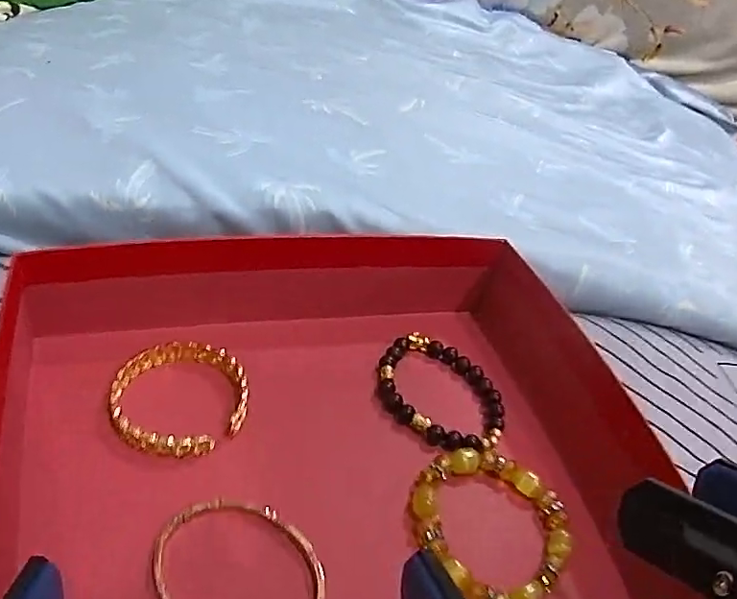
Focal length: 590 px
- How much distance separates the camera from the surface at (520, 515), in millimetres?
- 225 millimetres.
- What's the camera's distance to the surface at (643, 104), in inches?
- 32.9 inches.
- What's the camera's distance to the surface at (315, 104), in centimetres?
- 44.0 centimetres.
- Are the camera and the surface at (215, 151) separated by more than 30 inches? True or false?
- False.
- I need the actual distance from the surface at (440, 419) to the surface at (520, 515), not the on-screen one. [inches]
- 2.2 inches.
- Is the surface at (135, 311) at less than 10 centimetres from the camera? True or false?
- False.
